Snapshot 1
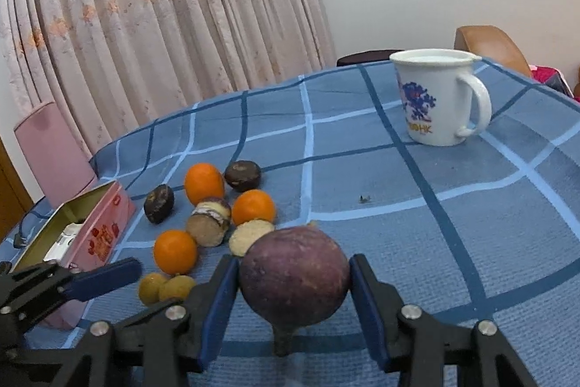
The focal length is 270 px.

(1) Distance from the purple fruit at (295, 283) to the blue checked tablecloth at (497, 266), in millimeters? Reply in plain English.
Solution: ~128 mm
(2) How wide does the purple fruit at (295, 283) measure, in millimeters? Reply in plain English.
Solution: Just about 44 mm.
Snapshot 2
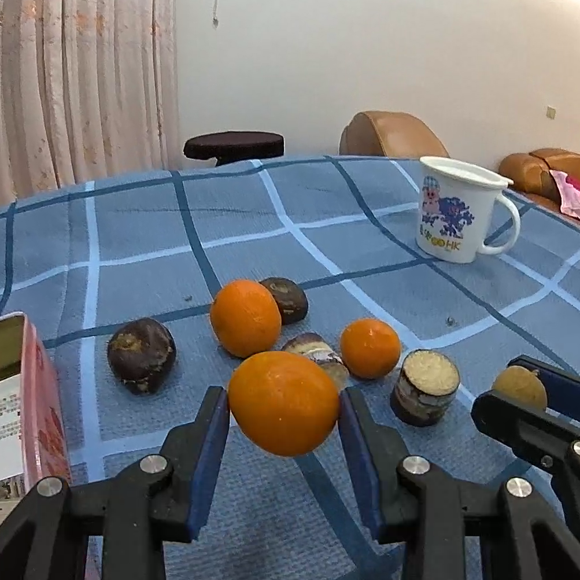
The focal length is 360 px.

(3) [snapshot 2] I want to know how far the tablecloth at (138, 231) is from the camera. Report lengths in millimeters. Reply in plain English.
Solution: Its depth is about 348 mm.
